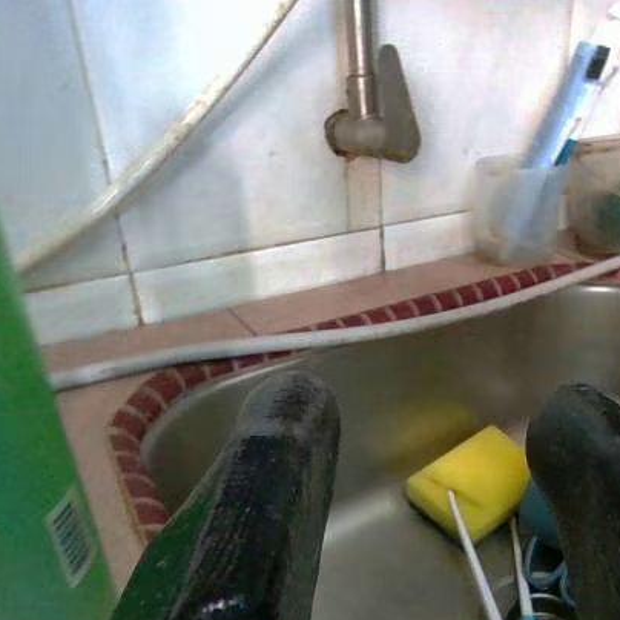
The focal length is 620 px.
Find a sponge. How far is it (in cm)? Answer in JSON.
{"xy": [485, 470], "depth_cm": 45.6}
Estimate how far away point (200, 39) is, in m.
0.36
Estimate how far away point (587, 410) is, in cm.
9.3
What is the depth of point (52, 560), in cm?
15.9
